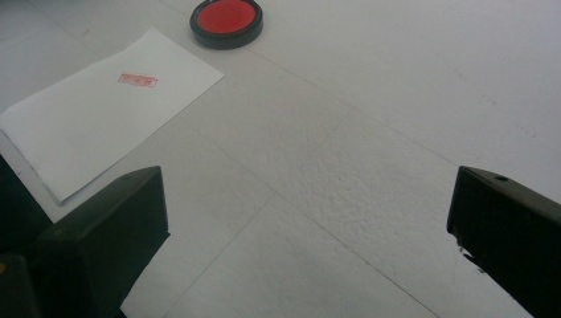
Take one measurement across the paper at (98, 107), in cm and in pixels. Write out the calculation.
Actual size ≈ 15.2 cm
Endpoints: (28, 160), (181, 46)
Size in the image = √((181 − 28)² + (160 − 46)²) = 191 px
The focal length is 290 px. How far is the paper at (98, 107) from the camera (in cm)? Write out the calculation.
Distance = focal length × actual size / size in the image = 290 × 15.2 / 191 = 23.1 cm
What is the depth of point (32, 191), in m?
0.197
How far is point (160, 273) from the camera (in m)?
0.166
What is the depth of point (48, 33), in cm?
28.5
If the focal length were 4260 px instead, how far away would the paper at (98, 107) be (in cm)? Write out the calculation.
Distance = focal length × actual size / size in the image = 4260 × 15.2 / 191 = 339.0 cm
